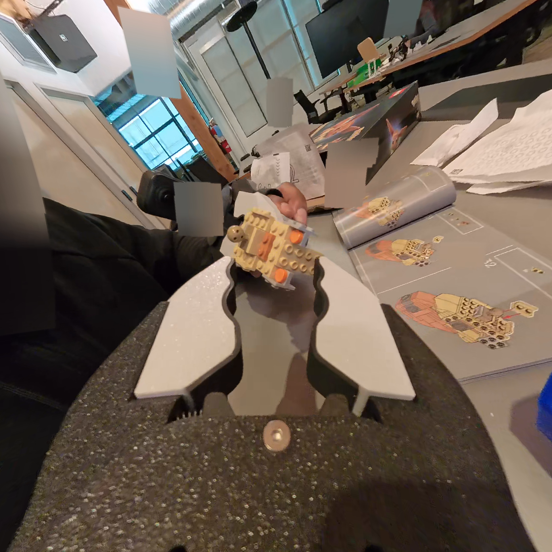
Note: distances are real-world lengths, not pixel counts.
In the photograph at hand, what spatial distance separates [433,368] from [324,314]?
0.038 m

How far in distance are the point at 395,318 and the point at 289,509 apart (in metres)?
0.067

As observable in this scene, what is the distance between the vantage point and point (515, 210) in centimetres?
22.2

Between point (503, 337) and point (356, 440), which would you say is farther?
point (503, 337)

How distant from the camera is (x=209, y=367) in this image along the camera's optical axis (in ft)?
0.220

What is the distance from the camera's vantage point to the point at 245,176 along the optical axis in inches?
73.17

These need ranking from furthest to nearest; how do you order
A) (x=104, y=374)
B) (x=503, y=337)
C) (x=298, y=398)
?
(x=298, y=398) > (x=503, y=337) > (x=104, y=374)

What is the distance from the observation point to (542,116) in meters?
0.272

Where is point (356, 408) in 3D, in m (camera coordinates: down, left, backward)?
(0.037, -0.023, -0.065)

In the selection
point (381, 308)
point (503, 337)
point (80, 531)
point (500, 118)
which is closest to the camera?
point (80, 531)

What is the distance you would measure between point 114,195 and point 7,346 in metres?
3.401

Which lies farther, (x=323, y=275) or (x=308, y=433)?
(x=323, y=275)

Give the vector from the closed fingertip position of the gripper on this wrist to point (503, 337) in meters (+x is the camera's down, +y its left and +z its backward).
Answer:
(0.050, -0.149, -0.008)

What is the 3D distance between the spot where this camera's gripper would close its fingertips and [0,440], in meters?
0.227

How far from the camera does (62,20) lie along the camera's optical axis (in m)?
2.888

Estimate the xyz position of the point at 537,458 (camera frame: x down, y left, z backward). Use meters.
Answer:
(0.089, -0.127, -0.112)

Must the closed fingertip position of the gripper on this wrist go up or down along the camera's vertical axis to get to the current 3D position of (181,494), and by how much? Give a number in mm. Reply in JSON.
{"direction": "down", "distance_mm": 49}

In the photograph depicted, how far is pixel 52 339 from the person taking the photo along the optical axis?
0.217m

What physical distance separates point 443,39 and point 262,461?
3299 mm

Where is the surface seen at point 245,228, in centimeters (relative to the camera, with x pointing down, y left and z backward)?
(-3.0, 1.9, -14.4)

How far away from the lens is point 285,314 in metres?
0.280

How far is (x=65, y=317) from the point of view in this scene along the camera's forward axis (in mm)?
238

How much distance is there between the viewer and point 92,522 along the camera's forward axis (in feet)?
0.126

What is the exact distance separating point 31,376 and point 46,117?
3666mm

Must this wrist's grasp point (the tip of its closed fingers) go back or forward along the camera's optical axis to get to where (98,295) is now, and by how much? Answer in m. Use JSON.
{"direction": "forward", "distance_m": 0.137}

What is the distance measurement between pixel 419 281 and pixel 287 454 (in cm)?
21.5

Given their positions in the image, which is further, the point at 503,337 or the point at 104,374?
the point at 503,337
